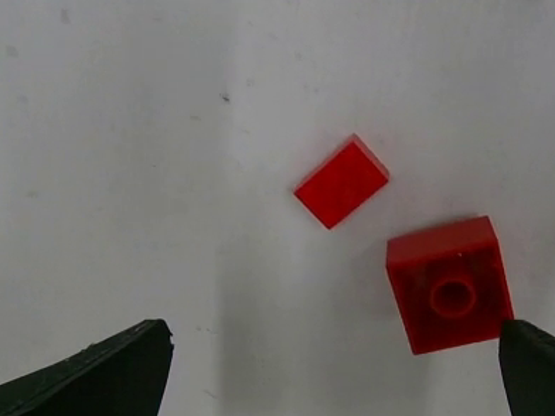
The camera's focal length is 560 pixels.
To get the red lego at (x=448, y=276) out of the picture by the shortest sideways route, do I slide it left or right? right
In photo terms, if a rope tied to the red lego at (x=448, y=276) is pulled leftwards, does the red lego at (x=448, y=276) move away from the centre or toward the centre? toward the centre
